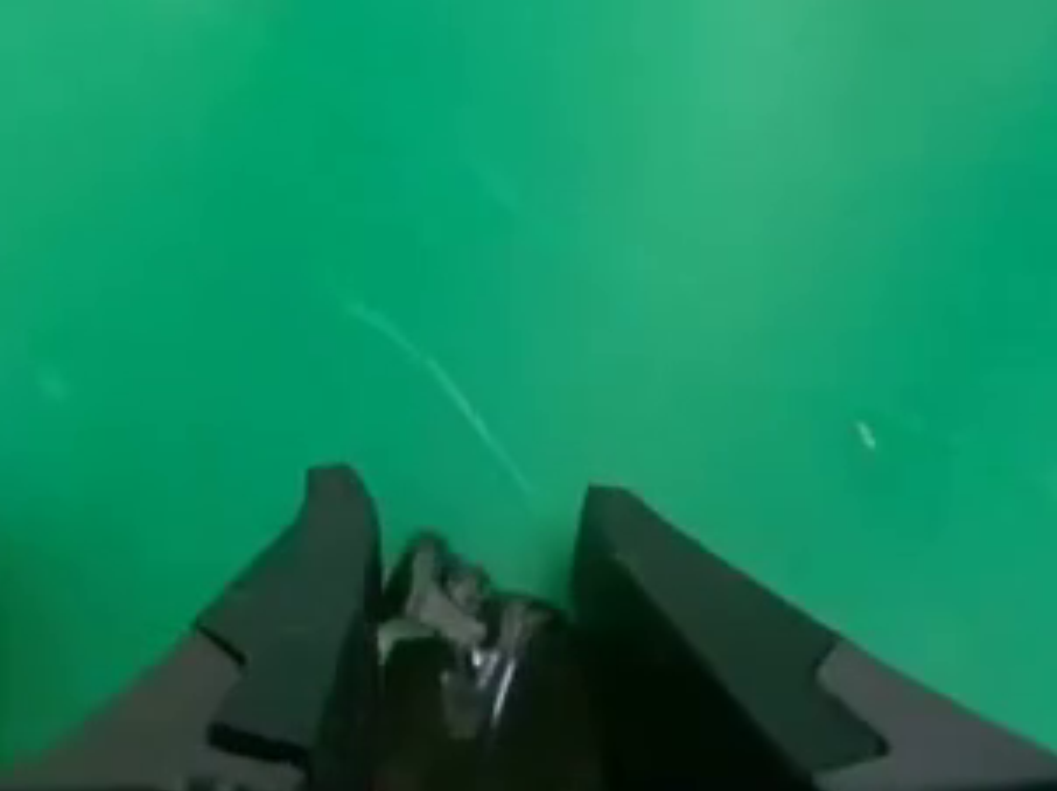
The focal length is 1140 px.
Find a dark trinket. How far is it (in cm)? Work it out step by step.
Location: (467, 712)
Edge pixels: (383, 695), (586, 705)
Size in pixels = √((586 − 383)² + (705 − 695)²) = 203 px
Physical size ≈ 1.6 cm
Distance from the camera = focal length × physical size ÷ size in pixels = 1140 × 1.6 ÷ 203 = 9.0 cm
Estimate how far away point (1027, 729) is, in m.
0.096
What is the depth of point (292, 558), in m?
0.089
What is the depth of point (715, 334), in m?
0.112
